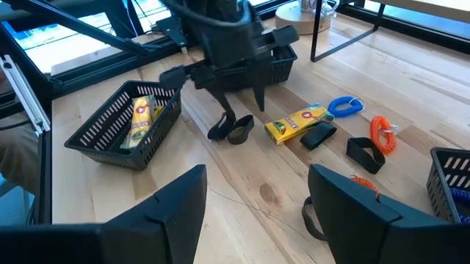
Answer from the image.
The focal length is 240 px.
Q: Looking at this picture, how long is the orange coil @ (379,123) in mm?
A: 51
